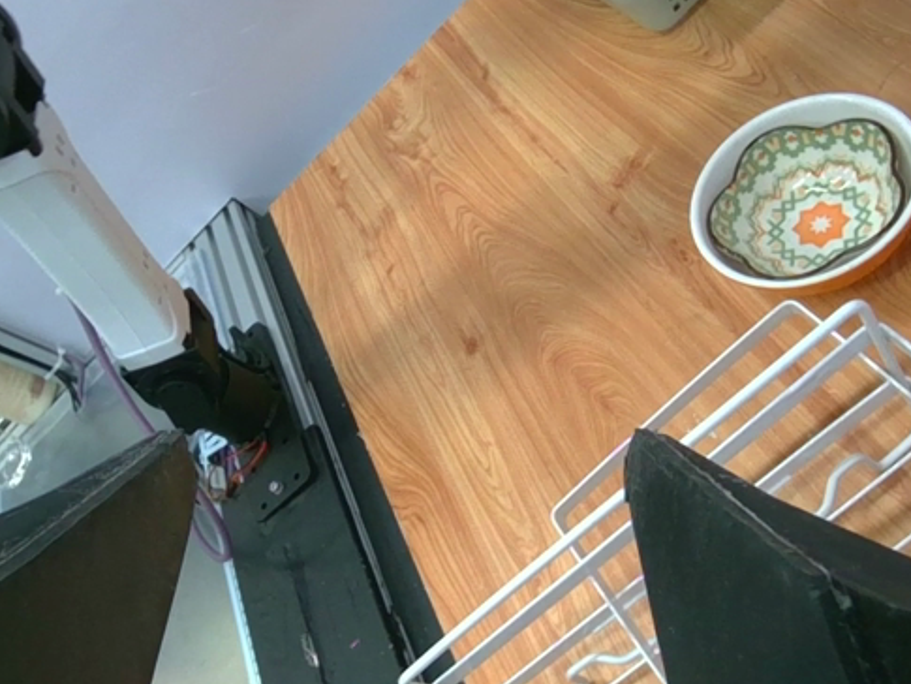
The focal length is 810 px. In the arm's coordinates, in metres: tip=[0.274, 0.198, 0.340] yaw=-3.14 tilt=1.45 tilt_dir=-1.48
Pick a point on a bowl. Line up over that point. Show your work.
Bowl: at (814, 190)
Going straight down, the gripper lands at: (824, 682)
Error right in the image ≈ 0.061 m
Error up in the image ≈ 0.255 m
Image right, in the arm's axes = (cos(yaw), sin(yaw)) = (cos(-3.14), sin(-3.14)) = (-1.000, -0.002)
Image up, in the arm's axes = (-sin(yaw), cos(yaw)) = (0.002, -1.000)
Move = error right * image right + error up * image up = 0.061 * (-1.000, -0.002) + 0.255 * (0.002, -1.000) = (-0.060, -0.255) m
New position = tip + move = (0.274, 0.198) + (-0.060, -0.255) = (0.214, -0.057) m
Distance to move = sqrt((-0.060)^2 + (-0.255)^2) = 0.262 m
Already lined up (within 0.02 m)? 0.262 >= 0.02, so no
